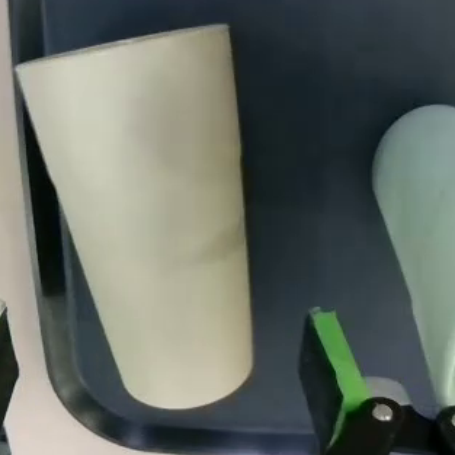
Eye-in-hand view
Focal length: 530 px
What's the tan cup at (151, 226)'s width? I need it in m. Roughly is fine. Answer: 0.07
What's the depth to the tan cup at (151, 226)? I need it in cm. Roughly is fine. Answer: 19
